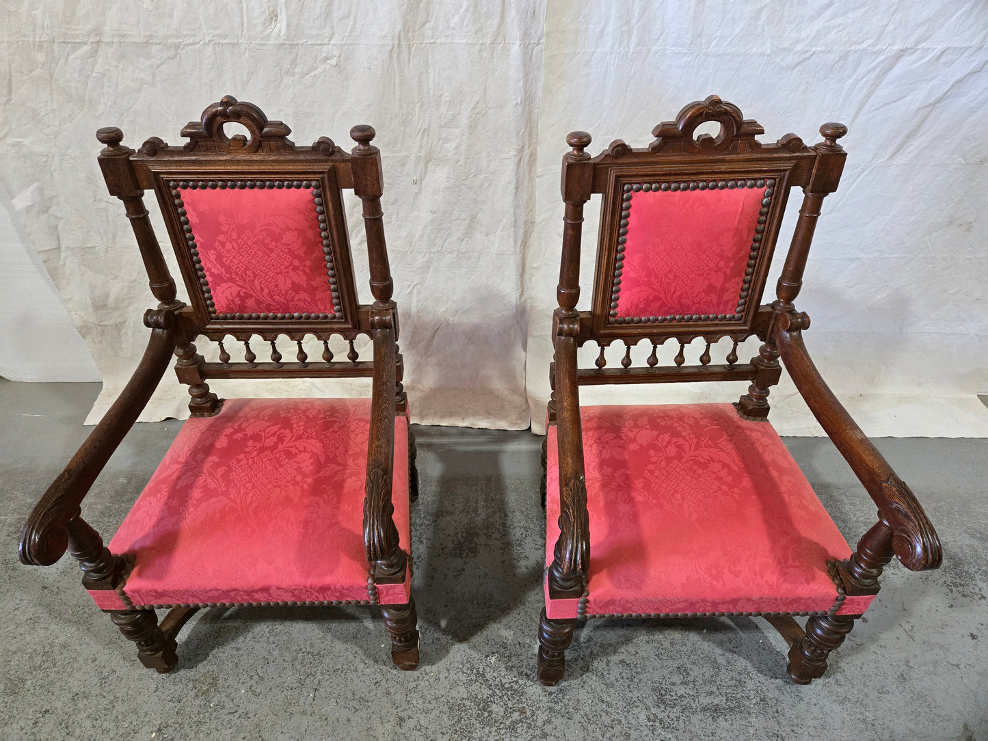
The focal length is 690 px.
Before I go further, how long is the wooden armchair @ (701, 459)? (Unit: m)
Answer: 1.01 m
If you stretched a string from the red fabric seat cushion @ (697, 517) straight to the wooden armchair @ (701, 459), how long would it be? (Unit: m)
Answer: 0.13 m
